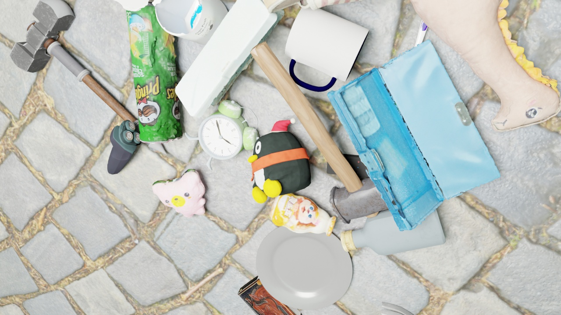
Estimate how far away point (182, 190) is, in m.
0.716
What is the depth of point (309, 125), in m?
0.573
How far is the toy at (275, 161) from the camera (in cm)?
65.0
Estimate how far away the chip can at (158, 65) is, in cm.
66.4
